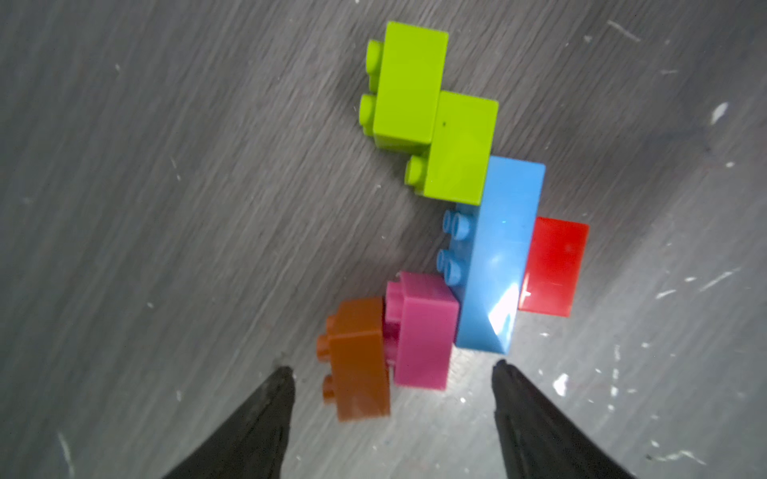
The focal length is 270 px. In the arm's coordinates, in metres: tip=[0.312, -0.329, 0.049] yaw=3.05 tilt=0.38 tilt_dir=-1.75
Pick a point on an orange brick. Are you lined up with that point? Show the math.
Orange brick: at (358, 360)
Going straight down, the gripper lands at: (388, 383)
Offset right in the picture ≈ -0.010 m
Offset up in the picture ≈ 0.011 m
Picture right, in the arm's axes = (cos(yaw), sin(yaw)) = (cos(3.05), sin(3.05)) = (-0.996, 0.091)
Picture up, in the arm's axes = (-sin(yaw), cos(yaw)) = (-0.091, -0.996)
Move = offset right × picture right + offset up × picture up = -0.010 × (-0.996, 0.091) + 0.011 × (-0.091, -0.996) = (0.009, -0.012) m
New position = tip + move = (0.312, -0.329) + (0.009, -0.012) = (0.321, -0.341) m
Distance to move = √(0.009² + (-0.012)²) = 0.015 m
Lined up (within 0.02 m)? 0.015 < 0.02, so yes
